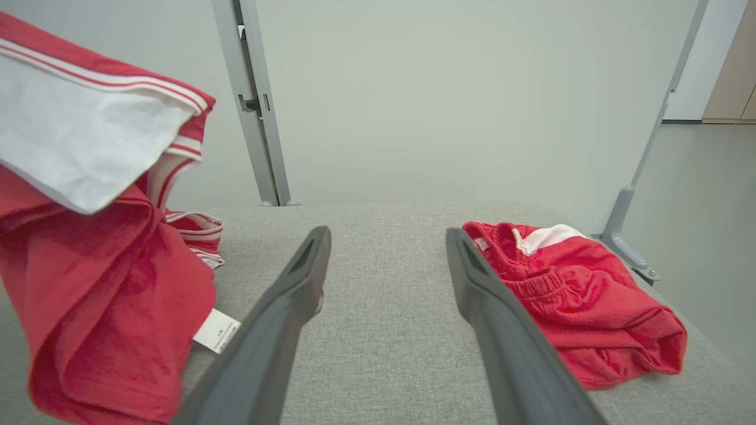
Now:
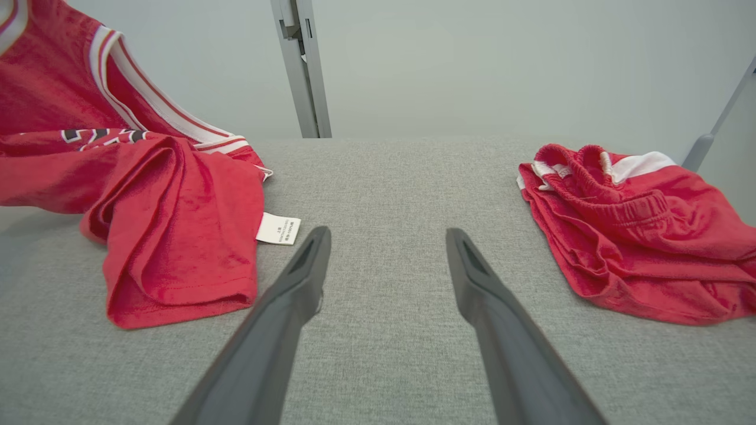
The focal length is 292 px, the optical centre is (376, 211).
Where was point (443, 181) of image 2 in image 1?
[383, 254]
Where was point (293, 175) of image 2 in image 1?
[240, 252]
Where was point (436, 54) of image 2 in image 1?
[385, 125]
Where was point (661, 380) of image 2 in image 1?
out of view
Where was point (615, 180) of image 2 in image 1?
[527, 252]
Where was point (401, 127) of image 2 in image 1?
[357, 189]
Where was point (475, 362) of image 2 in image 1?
out of view
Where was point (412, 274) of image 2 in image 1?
[345, 356]
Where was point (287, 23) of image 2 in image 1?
[246, 98]
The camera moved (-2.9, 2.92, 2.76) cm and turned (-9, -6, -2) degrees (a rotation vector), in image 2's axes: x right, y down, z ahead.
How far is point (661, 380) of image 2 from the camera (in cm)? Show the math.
In image 1: out of view, so can't triangulate
Depth ≈ 15.0 cm
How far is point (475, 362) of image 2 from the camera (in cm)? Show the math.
In image 1: out of view, so can't triangulate
Depth ≈ 16.3 cm
